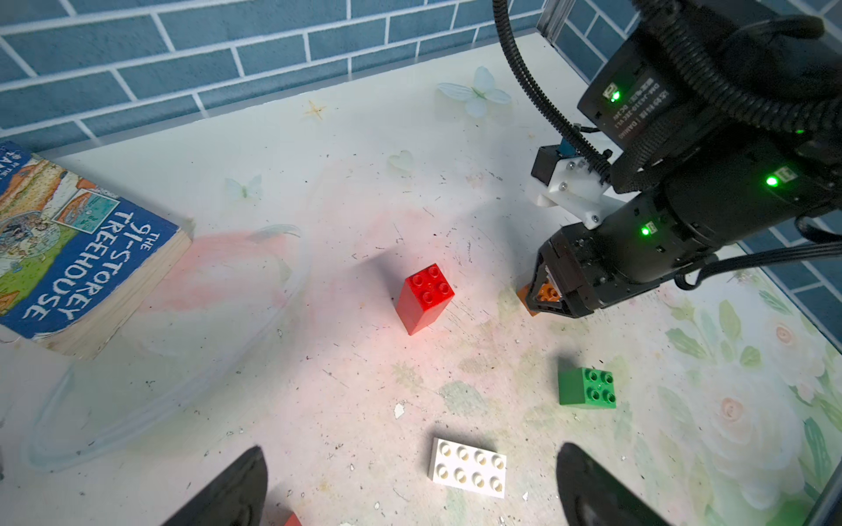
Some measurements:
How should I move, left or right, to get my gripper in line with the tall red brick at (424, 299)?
right
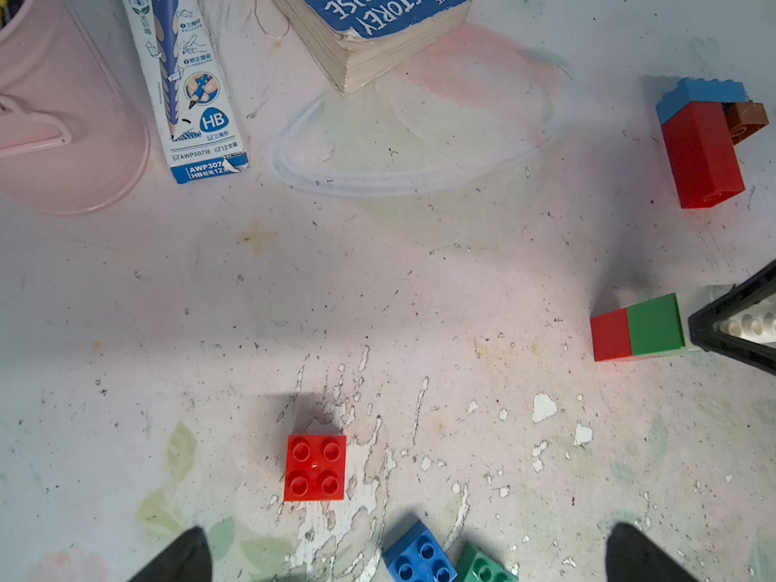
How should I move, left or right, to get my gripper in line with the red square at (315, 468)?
left
